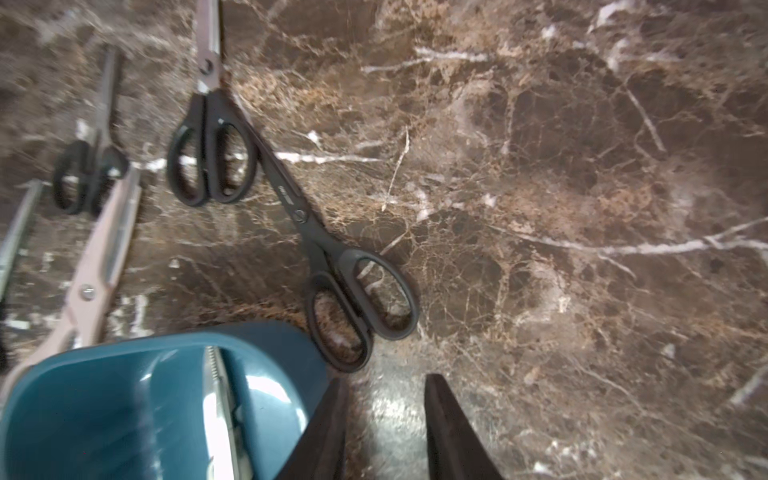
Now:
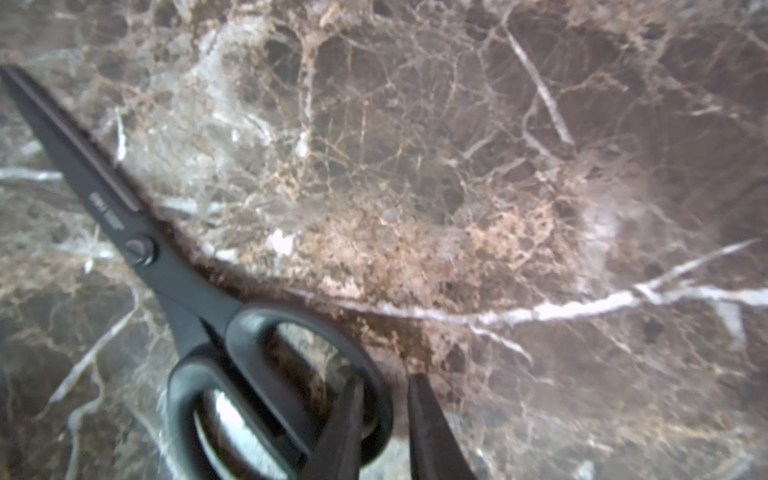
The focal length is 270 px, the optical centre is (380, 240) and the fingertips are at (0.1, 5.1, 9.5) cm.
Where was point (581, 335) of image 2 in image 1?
[668, 264]
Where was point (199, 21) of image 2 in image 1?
[454, 82]
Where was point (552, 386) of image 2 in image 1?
[648, 294]
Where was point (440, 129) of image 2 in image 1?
[584, 141]
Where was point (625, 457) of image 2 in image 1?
[696, 343]
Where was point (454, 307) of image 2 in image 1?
[588, 242]
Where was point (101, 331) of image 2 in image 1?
[386, 243]
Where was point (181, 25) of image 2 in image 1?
[443, 84]
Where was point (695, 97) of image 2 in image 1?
[746, 126]
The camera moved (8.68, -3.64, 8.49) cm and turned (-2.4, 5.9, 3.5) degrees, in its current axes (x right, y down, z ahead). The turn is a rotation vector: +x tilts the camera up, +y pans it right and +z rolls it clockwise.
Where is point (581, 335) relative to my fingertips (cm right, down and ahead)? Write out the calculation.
Same point in image 1: (668, 264)
Lens distortion: small
With the camera's turn undone = (668, 264) rotated by (2.4, -5.9, -3.5) degrees = (614, 236)
Shift in y = 236 - 335 = -99 px
Pixels from centre = 236 - 240 = -4 px
Depth = (focal length * move down - pixels from centre * move ahead) / shift = (270 * (-3.64) - (-4) * 8.49) / (-99) = (-982.8 - (-33.96)) / (-99) = -948.84 / (-99) = 9.6 cm
Right of the camera ~ 7.2 cm
Down from the camera ~ 3.1 cm
Offset = (right, down, depth) - fingertips = (7.2, 3.1, 9.6) - (0.1, 5.1, 9.5) = (7.1, -2.0, 0.1) cm
Between the fingers? no
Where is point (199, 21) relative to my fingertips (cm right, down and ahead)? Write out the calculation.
Same point in image 1: (454, 82)
Lens distortion: small
With the camera's turn undone = (454, 82) rotated by (2.4, -5.9, -3.5) degrees = (416, 67)
Shift in x = 416 - 199 = 217 px
Pixels from centre = 416 - 380 = 36 px
Depth = (focal length * move right - pixels from centre * move ahead) / shift = (270 * 8.68 - 36 * 8.49) / 217 = (2343.6 - 305.64) / 217 = 2037.96 / 217 = 9.4 cm
Right of the camera ~ -6.3 cm
Down from the camera ~ -7.1 cm
Offset = (right, down, depth) - fingertips = (-6.3, -7.1, 9.4) - (0.1, 5.1, 9.5) = (-6.4, -12.2, -0.1) cm
Between the fingers? no
